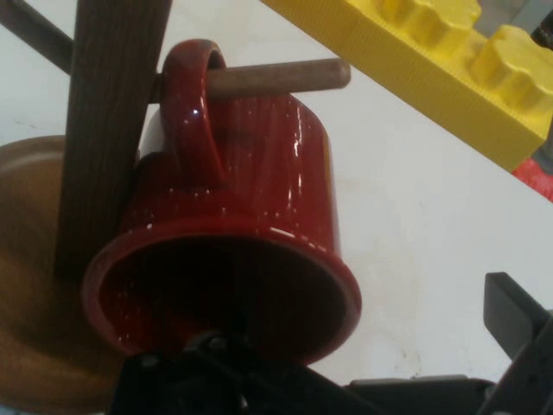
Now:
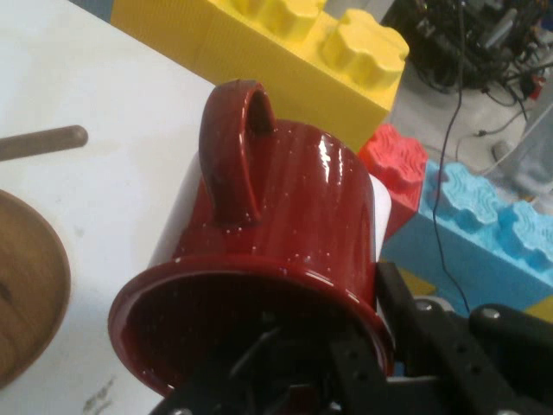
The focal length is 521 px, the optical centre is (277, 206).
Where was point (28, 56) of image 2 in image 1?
[190, 27]
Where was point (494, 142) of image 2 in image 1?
out of view
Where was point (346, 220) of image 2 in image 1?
moved
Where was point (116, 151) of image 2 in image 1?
hidden
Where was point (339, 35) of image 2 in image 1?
[493, 50]
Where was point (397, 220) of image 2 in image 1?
hidden
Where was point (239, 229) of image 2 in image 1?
moved
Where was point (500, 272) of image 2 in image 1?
out of view
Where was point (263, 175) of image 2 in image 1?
moved
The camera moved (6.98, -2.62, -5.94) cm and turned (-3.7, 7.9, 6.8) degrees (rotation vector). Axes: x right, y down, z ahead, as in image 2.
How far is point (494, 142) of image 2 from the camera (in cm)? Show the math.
In image 1: out of view, so can't triangulate
Estimated depth ≈ 188.5 cm
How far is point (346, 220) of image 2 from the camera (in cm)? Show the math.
In image 1: it moved, so can't triangulate
Estimated depth ≈ 16.0 cm
